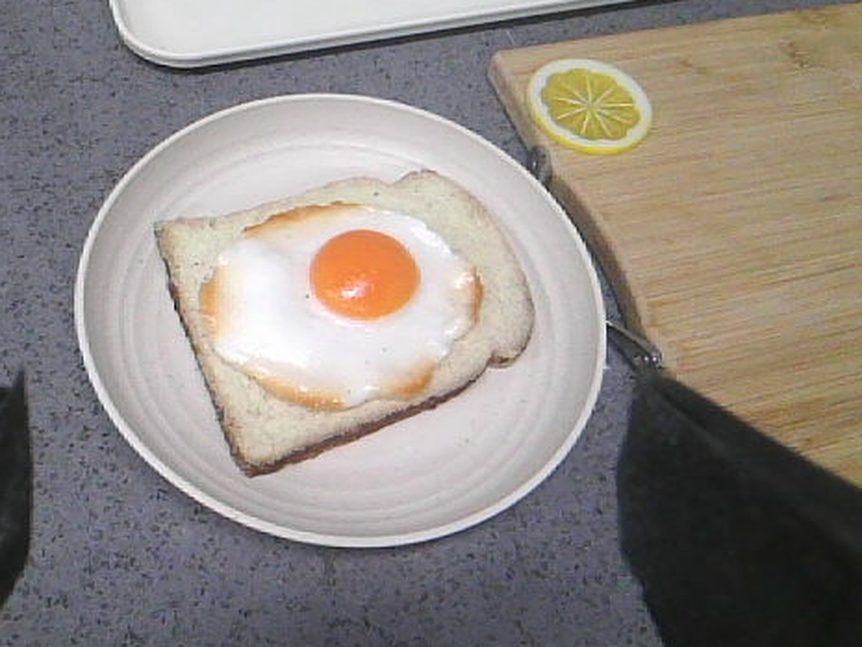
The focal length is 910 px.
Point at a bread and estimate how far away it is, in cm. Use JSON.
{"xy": [273, 434], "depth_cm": 31.2}
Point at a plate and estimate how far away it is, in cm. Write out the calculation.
Position in the image: (434, 473)
Edge pixels: (76, 320), (603, 320)
Span in pixels = 603 - 76 = 527 px
Physical span: about 19.4 cm
Distance = focal length * physical span / span in pixels = 910 * 19.4 / 527 = 33.5 cm
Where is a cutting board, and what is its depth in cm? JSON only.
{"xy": [751, 232], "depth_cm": 39.4}
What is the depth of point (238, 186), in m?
0.388
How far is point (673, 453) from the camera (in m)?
0.091
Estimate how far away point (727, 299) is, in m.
0.371
